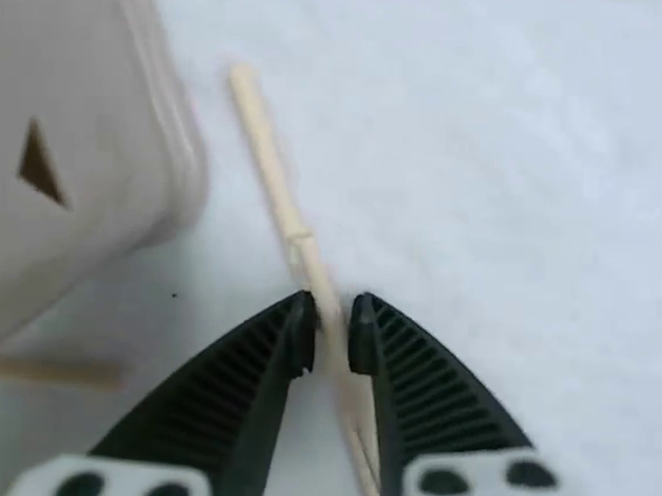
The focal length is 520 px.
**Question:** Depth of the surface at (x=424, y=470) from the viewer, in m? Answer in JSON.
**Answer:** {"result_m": 0.077}

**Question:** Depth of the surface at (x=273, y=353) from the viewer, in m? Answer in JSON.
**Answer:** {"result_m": 0.111}

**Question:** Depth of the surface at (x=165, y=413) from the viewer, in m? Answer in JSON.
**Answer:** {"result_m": 0.094}

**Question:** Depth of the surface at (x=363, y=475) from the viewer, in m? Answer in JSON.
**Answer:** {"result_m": 0.161}

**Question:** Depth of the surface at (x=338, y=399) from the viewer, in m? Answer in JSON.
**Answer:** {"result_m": 0.154}

